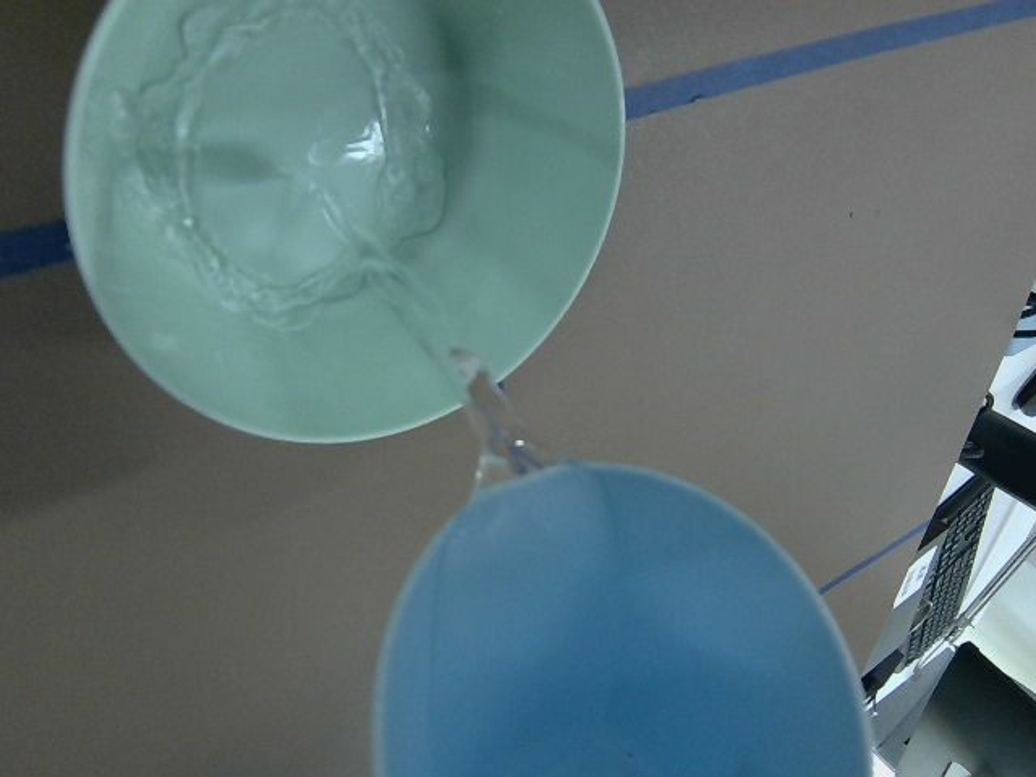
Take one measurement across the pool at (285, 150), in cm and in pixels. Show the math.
Real span: about 7.5 cm
Edges: (181, 46), (405, 270)
Span in the image = sqrt((405 - 181)^2 + (270 - 46)^2) = 317 px
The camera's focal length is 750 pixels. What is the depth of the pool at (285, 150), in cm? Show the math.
Depth = focal length * real span / span in the image = 750 * 7.5 / 317 = 17.7 cm
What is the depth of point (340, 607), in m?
0.28
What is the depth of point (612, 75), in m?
0.17
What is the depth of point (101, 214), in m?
0.14
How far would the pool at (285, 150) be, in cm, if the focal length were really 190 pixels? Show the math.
Depth = focal length * real span / span in the image = 190 * 7.5 / 317 = 4.5 cm
